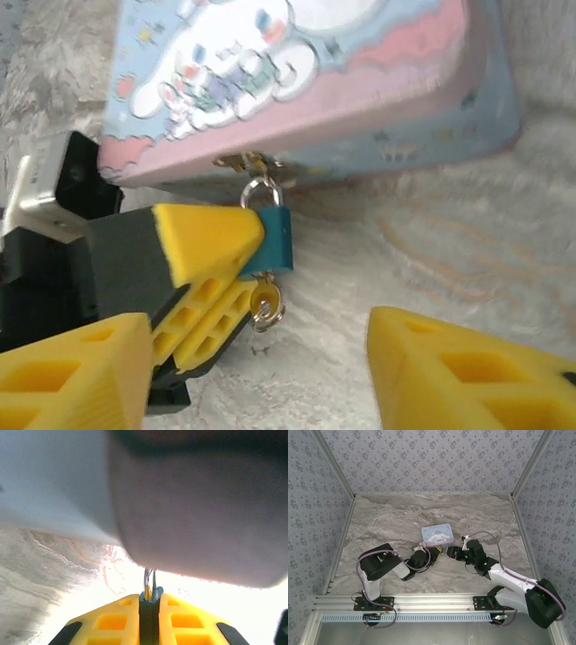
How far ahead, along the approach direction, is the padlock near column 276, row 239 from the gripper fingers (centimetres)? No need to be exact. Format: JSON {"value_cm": 6}
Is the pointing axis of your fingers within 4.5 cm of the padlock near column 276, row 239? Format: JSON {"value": true}
